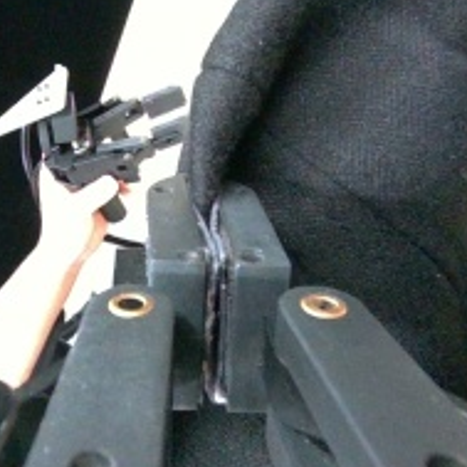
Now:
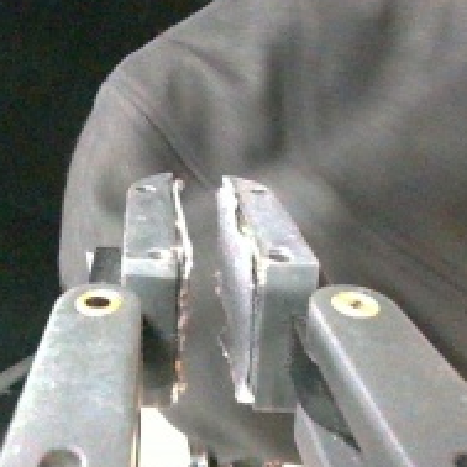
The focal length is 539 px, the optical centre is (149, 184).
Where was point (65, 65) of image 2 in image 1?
out of view
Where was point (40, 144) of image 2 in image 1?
[10, 19]
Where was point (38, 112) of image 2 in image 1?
out of view
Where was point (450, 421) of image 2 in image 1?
on the gripper
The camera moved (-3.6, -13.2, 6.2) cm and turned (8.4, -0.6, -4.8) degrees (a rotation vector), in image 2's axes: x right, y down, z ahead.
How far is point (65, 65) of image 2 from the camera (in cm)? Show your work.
In image 1: out of view, so can't triangulate
Depth: about 121.6 cm
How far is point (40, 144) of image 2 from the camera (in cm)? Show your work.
In image 1: (10, 19)
Lens distortion: small
With the camera's turn undone = (10, 19) rotated by (-8.4, 0.6, 4.8) degrees = (31, 92)
Parallax in y = 92 - 144 = -52 px
Pixels from centre = 92 - 184 = -92 px
Depth = (focal length * move down - pixels from centre * move ahead) / parallax = (539 * (-13.2) - (-92) * 6.2) / (-52) = (-7114.8 - (-570.4)) / (-52) = -6544.4 / (-52) = 125.9 cm
